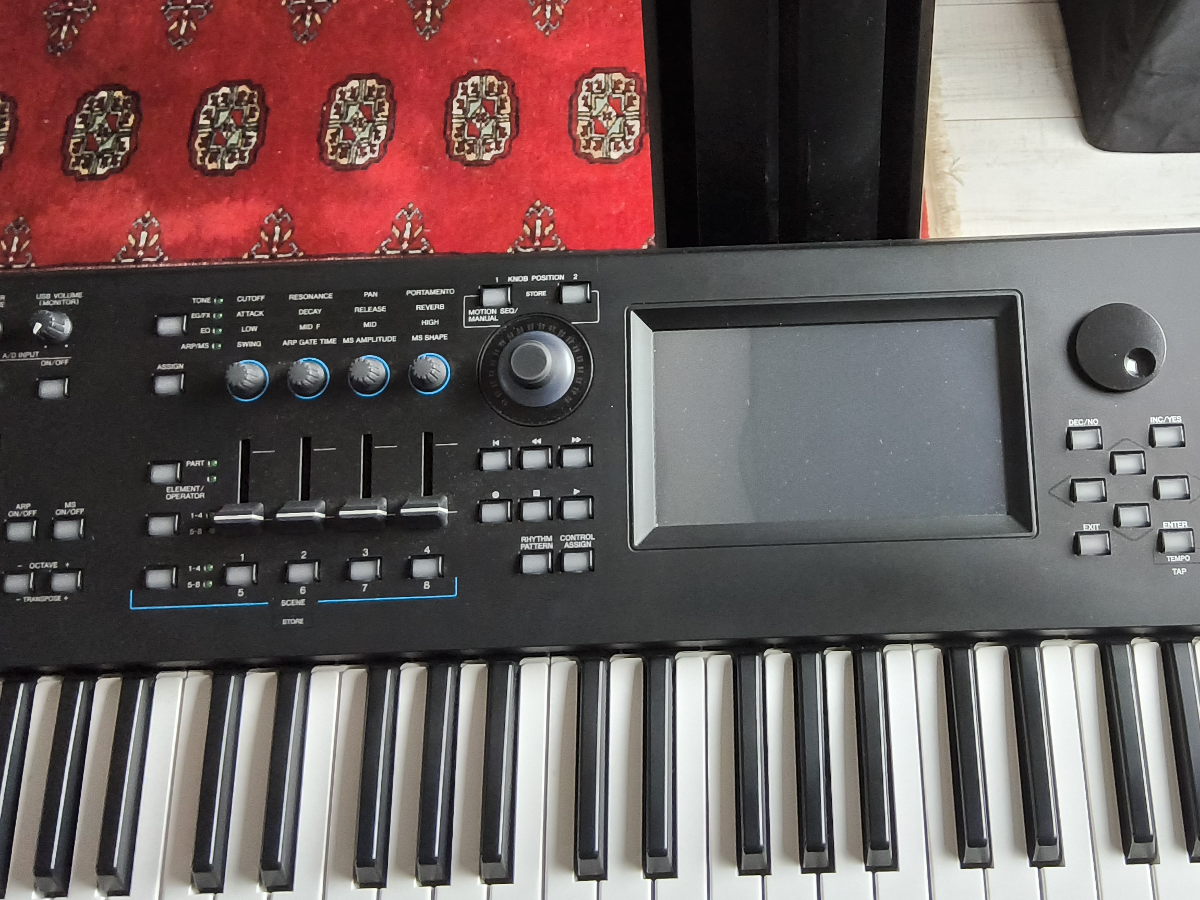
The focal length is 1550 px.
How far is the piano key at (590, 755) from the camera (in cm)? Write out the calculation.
Opposite edges: (594, 657), (590, 880)
Real size ≈ 9.7 cm
Size in the image = √((594 - 590)² + (880 - 657)²) = 223 px
Depth = focal length · real size / size in the image = 1550 · 9.7 / 223 = 67.4 cm
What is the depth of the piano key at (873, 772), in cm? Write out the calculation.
Opposite edges: (868, 646), (880, 870)
Real size ≈ 9.7 cm
Size in the image = √((880 - 868)² + (870 - 646)²) = 224 px
Depth = focal length · real size / size in the image = 1550 · 9.7 / 224 = 67.1 cm
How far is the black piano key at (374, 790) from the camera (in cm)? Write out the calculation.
Opposite edges: (384, 664), (370, 888)
Real size ≈ 9.8 cm
Size in the image = √((384 - 370)² + (888 - 664)²) = 224 px
Depth = focal length · real size / size in the image = 1550 · 9.8 / 224 = 67.8 cm
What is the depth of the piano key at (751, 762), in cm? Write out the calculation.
Opposite edges: (750, 650), (753, 874)
Real size ≈ 9.7 cm
Size in the image = √((753 - 750)² + (874 - 650)²) = 224 px
Depth = focal length · real size / size in the image = 1550 · 9.7 / 224 = 67.1 cm
